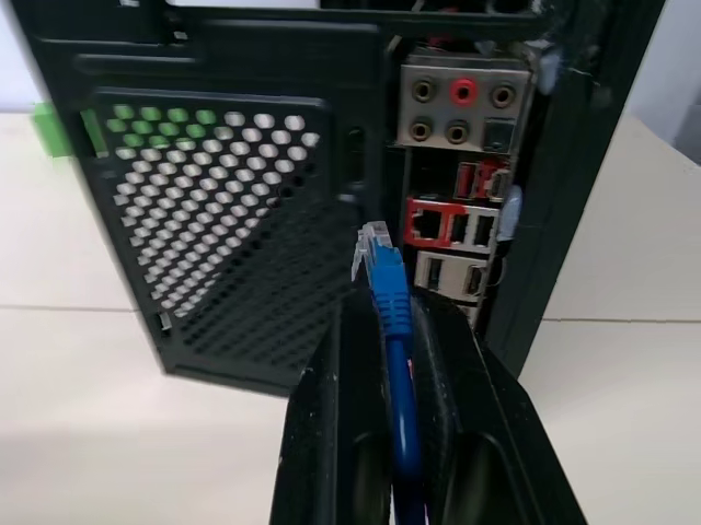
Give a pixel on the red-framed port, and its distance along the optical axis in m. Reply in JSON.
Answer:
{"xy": [429, 226], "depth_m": 0.163}

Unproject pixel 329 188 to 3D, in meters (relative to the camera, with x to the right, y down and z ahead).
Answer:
(-0.006, -0.027, 0.158)

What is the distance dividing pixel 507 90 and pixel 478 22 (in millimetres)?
21

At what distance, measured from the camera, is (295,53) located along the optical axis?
0.131 m

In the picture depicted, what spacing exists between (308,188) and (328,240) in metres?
0.023

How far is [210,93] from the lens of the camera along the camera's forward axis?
14.4 cm

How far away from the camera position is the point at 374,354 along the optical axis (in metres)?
0.068

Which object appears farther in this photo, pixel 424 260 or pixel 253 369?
pixel 253 369

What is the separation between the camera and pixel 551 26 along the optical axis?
116 millimetres

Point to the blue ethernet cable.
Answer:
(386,273)

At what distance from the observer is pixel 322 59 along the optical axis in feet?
0.432

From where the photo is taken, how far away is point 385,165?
15.0 centimetres

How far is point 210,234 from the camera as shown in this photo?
184 mm

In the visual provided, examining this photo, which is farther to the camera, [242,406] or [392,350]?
[242,406]

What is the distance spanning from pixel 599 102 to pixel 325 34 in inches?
3.18

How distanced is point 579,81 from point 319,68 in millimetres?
75

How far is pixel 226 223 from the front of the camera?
0.178 meters

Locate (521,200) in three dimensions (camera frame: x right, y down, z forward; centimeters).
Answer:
(6.1, -2.2, 15.0)

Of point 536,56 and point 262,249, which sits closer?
point 536,56
